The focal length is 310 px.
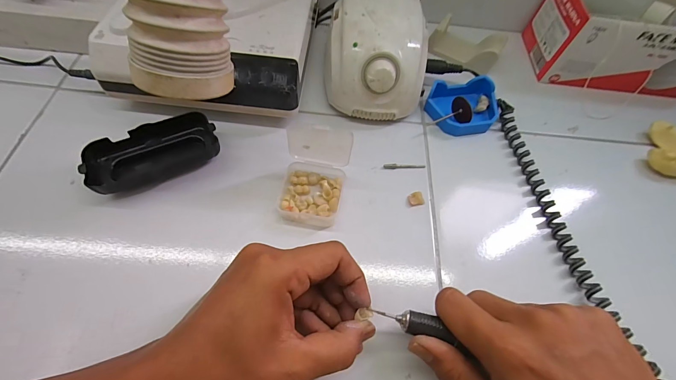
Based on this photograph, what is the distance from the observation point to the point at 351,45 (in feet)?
1.00

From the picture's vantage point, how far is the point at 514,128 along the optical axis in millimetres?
344

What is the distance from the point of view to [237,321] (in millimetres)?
170

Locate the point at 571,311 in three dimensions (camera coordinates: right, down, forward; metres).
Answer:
(0.145, 0.075, 0.194)

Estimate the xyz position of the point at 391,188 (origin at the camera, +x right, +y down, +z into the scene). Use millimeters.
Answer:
(52, -1, 307)

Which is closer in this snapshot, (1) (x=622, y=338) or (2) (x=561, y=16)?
(1) (x=622, y=338)

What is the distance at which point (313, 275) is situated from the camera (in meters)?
0.19

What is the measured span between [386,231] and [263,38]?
218mm

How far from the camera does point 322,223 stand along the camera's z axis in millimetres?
279

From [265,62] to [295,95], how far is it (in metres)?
0.04

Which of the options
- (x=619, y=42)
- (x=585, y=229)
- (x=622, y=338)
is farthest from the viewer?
(x=585, y=229)

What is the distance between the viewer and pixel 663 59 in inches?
13.94

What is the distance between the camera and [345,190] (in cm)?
30.1

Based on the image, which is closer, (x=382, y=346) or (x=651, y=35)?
(x=382, y=346)

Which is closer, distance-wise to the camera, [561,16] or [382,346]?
[382,346]

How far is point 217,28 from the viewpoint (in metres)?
0.19

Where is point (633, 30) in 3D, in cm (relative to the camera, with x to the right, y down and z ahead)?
(31.1, -16.8, 32.9)

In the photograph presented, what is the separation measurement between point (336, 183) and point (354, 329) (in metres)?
0.14

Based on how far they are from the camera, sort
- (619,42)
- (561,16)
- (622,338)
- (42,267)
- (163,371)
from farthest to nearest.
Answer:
(561,16)
(619,42)
(42,267)
(622,338)
(163,371)

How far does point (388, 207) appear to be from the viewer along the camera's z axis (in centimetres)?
29.6

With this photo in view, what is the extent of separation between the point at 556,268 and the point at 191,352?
298 mm

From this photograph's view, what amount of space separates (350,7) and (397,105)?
109mm

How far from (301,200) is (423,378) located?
0.17 m
